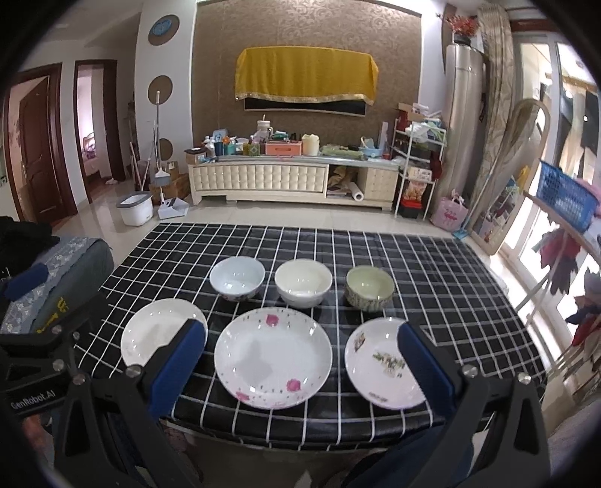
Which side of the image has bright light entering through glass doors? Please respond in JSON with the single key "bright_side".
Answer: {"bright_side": "right"}
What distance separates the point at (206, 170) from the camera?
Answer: The depth is 1679 millimetres.
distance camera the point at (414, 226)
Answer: The depth is 1737 millimetres.
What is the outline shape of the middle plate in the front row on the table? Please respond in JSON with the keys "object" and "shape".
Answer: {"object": "middle plate", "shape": "round"}
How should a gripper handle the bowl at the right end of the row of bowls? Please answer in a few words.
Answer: Grip the rim gently and keep it level.
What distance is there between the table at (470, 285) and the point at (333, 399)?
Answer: About 502 millimetres apart.
